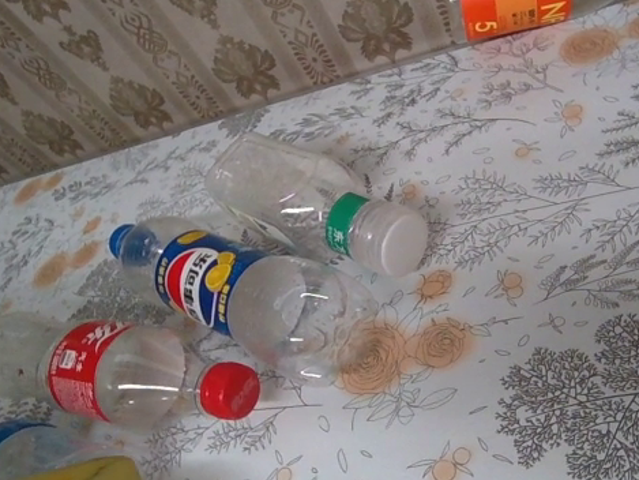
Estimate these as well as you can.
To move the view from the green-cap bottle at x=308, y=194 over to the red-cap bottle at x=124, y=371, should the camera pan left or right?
left
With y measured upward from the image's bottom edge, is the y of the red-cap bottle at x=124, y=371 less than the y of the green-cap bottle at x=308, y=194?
yes
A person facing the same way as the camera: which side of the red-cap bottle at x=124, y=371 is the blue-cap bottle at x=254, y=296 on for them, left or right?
right
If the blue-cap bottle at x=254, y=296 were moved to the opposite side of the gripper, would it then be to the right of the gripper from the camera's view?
yes
